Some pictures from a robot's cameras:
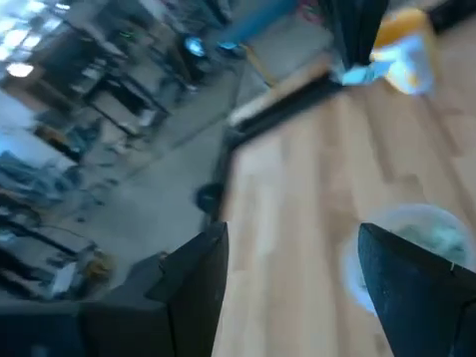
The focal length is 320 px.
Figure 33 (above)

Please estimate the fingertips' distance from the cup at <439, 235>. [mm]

Estimated at 206 millimetres.

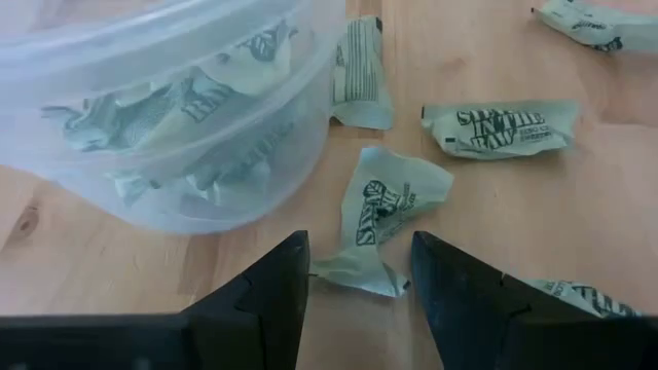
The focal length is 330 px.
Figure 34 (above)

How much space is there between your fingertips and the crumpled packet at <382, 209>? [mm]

14 millimetres, roughly.

